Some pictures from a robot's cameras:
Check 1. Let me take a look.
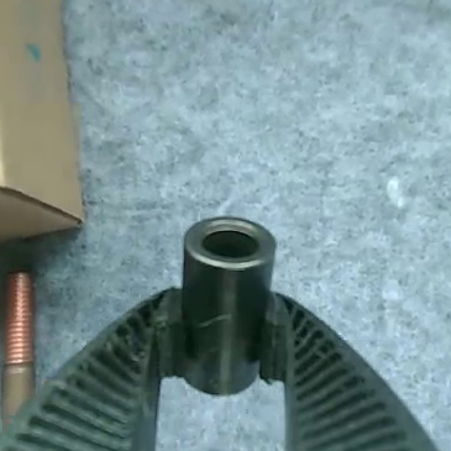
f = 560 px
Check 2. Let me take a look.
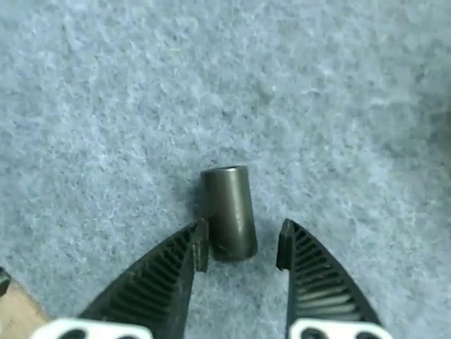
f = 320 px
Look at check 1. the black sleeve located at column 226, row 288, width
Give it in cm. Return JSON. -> {"result_cm": 1.7}
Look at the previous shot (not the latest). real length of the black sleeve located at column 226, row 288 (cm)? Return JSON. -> {"result_cm": 3.8}
